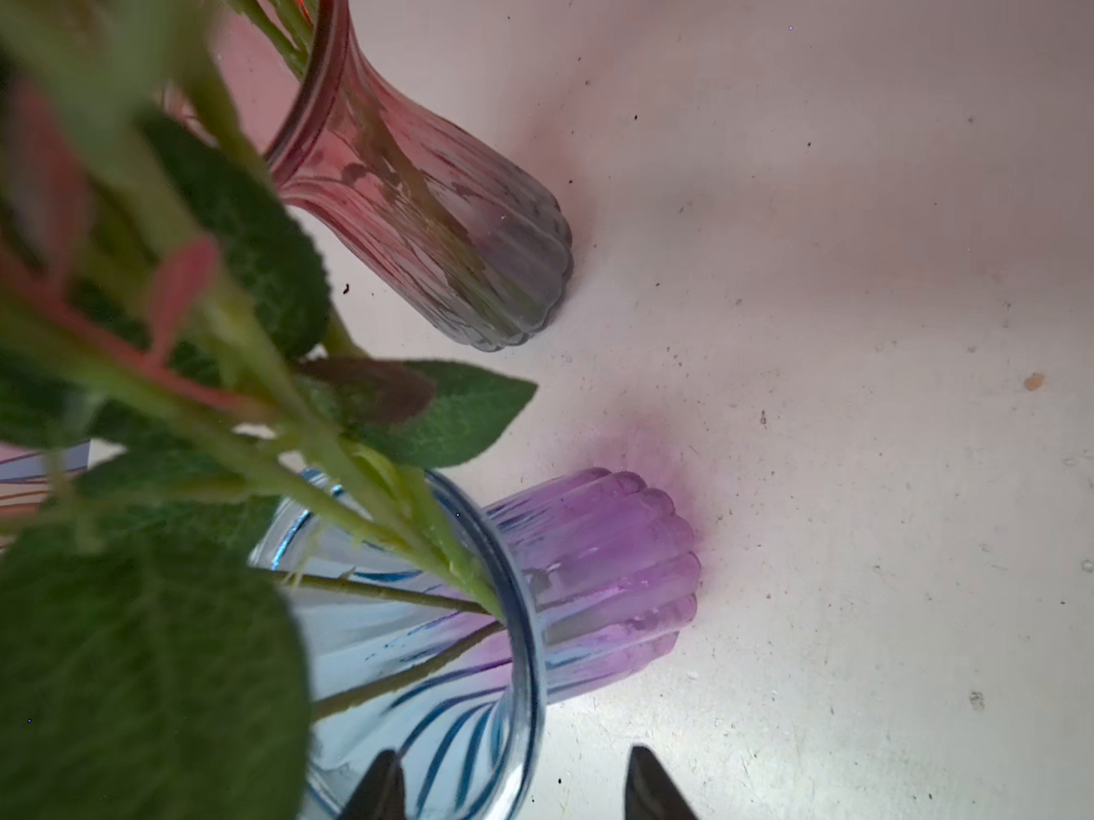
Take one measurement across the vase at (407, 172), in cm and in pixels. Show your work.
True span ~ 7.6 cm
Edge pixels: (340, 237), (456, 126)
Apparent span = sqrt((456 - 340)**2 + (237 - 126)**2) = 161 px
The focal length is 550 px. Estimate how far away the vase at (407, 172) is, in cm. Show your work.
Distance from the camera = focal length * true span / apparent span = 550 * 7.6 / 161 = 26.0 cm
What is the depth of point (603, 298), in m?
0.343
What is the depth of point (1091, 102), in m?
0.241
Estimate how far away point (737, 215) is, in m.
0.308
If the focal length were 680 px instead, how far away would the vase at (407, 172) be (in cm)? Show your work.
Distance from the camera = focal length * true span / apparent span = 680 * 7.6 / 161 = 32.1 cm
